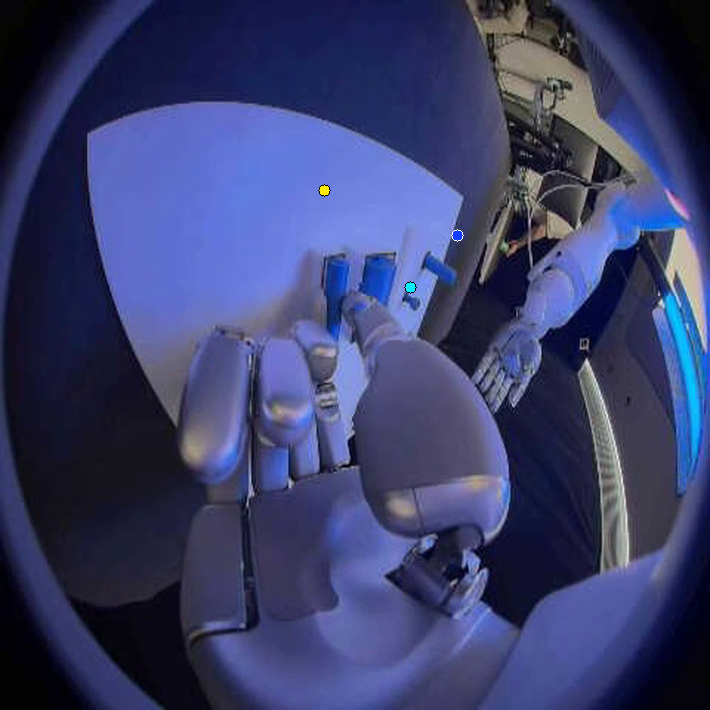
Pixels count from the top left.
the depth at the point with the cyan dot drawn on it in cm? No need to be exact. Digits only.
25
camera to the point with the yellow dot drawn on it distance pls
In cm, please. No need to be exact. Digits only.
11
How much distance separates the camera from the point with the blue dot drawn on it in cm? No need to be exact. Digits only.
32
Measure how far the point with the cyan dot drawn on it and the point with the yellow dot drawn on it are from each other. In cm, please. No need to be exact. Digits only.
17
